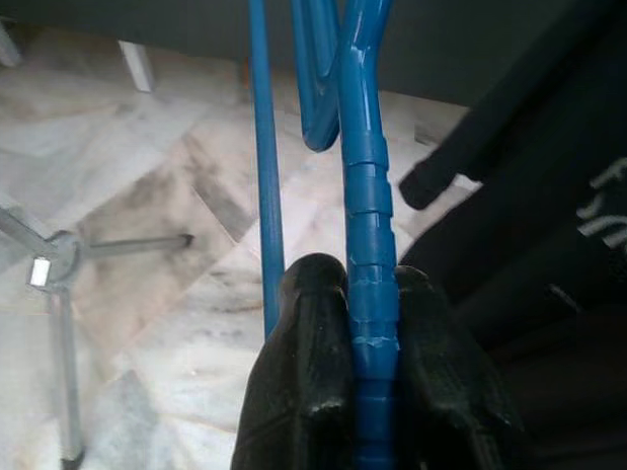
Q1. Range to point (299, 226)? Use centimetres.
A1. Approximately 93.0 centimetres

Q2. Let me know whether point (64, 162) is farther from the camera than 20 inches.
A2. Yes

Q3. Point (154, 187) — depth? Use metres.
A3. Approximately 0.961 metres

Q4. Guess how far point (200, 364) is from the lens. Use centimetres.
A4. Approximately 78.3 centimetres

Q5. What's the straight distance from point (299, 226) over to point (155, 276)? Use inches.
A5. Approximately 12.6 inches

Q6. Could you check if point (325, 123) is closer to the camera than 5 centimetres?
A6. No

